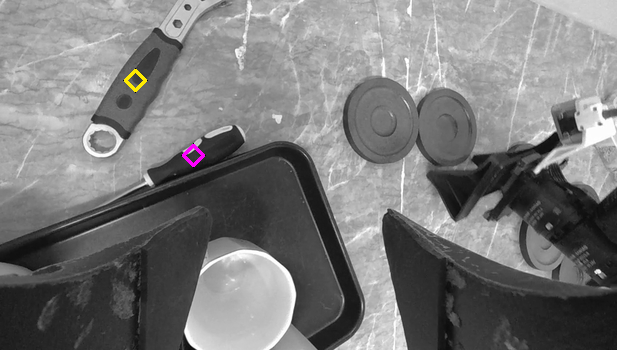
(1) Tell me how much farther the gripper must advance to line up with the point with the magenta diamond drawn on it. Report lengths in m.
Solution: That'd be 0.125 meters.
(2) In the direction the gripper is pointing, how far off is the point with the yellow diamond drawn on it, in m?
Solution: 0.172 meters in the pointing direction.
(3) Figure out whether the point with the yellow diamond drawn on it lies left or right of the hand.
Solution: Looks like left.
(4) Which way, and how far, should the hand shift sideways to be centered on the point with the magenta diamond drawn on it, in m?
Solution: About 0.105 meters left, I think.
